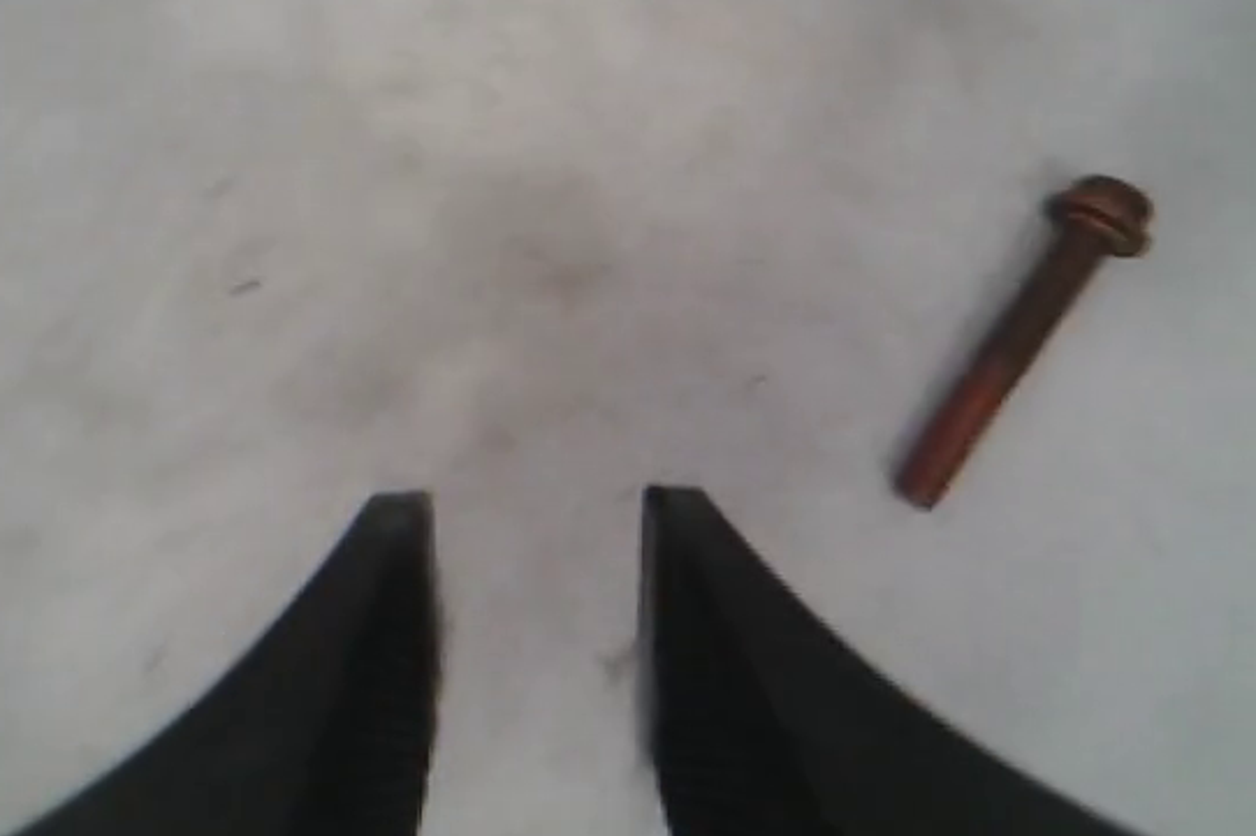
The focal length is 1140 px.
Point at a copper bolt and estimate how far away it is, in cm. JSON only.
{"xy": [1023, 343], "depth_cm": 23.6}
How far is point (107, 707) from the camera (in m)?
0.194
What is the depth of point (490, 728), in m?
0.208
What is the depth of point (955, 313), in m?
0.240
